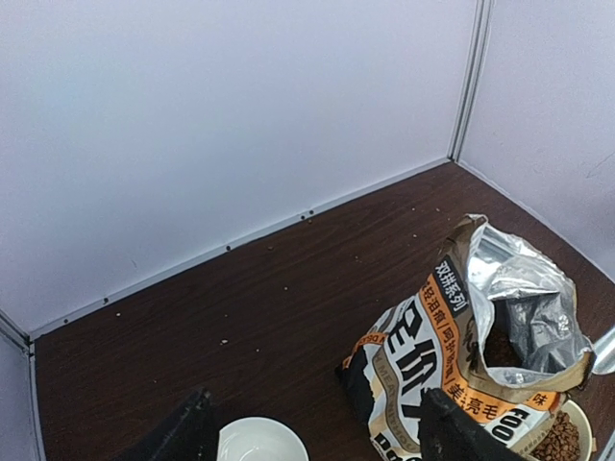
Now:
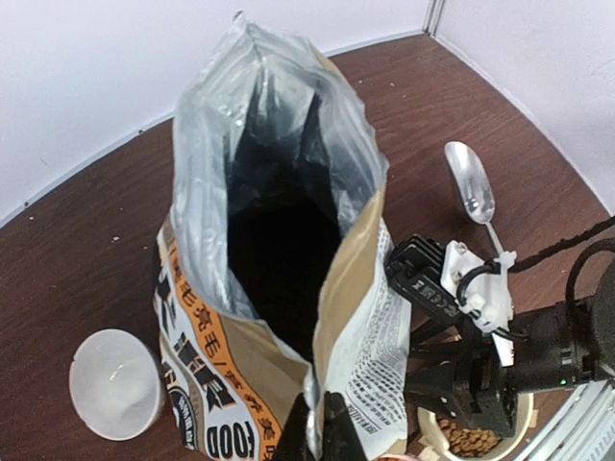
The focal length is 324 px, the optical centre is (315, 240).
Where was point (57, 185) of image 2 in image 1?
[145, 287]
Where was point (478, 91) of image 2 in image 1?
[501, 207]
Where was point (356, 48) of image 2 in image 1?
[403, 179]
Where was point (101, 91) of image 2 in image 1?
[201, 206]
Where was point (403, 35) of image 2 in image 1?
[435, 164]
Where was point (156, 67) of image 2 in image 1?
[250, 191]
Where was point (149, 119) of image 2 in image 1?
[235, 237]
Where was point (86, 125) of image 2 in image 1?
[181, 235]
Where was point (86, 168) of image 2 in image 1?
[178, 275]
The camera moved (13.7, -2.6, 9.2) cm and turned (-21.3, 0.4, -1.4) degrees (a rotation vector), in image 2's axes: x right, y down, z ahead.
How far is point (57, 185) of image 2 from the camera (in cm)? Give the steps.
Match in image 1: (145, 287)
Lens distortion: too large to triangulate
Estimated depth ≈ 44.0 cm
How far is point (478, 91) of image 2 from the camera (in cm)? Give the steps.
Match in image 1: (501, 207)
Lens distortion: too large to triangulate
Estimated depth ≈ 54.0 cm
